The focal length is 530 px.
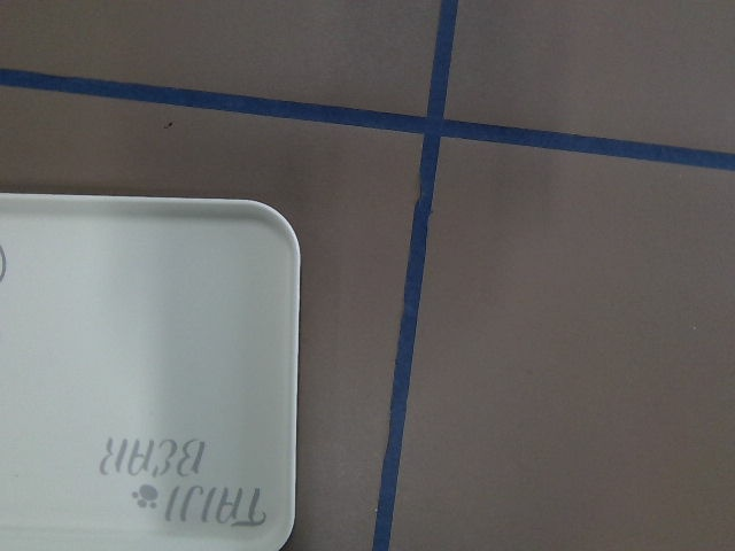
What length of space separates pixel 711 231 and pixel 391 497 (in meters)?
0.26

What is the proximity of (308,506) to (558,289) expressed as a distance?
20.8cm

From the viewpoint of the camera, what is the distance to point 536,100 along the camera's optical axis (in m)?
0.32

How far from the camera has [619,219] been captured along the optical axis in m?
0.33

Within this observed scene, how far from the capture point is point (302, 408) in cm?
33.3

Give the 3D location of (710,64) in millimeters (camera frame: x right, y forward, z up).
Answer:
(207, 321, 127)

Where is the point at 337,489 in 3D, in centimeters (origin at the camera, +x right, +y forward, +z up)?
(-2.0, 33.6, -13.7)

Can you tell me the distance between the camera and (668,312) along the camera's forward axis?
330 millimetres

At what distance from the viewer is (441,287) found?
32.9cm

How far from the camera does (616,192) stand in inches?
12.82

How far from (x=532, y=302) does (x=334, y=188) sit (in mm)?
141

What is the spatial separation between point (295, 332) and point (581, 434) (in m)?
0.19

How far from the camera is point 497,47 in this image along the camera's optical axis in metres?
0.32

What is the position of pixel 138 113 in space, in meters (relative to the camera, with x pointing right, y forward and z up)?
(-0.140, 0.322, 0.098)

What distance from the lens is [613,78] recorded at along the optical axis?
32.1cm

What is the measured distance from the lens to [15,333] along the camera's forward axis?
0.33 metres

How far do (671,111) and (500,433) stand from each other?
8.82 inches

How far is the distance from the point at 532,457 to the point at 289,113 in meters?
0.26
